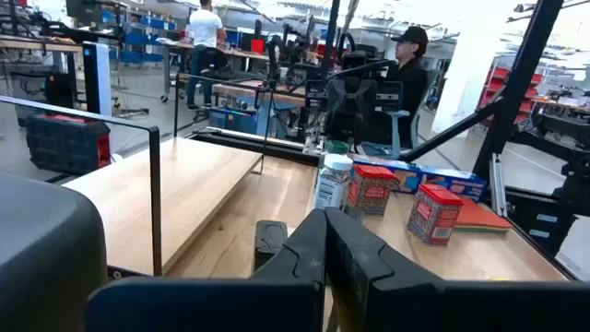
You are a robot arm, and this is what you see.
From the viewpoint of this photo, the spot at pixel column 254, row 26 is 3.54 m away.
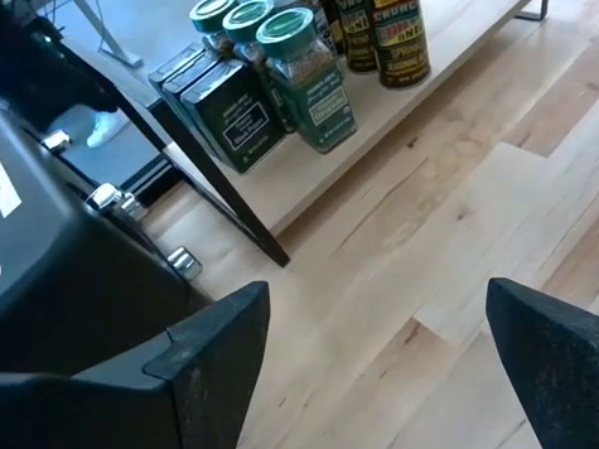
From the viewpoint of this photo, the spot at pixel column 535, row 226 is 0.30 m away.
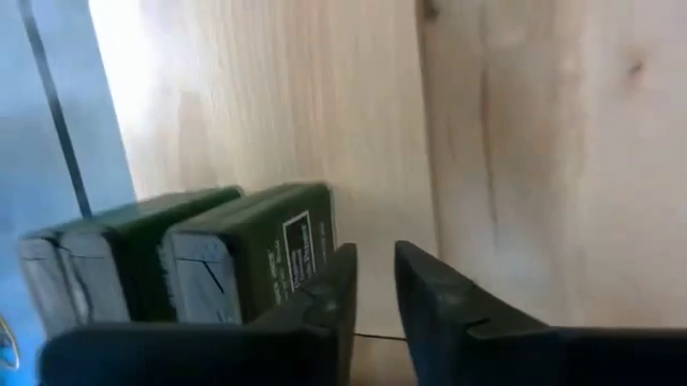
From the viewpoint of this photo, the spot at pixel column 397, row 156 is 0.17 m away.
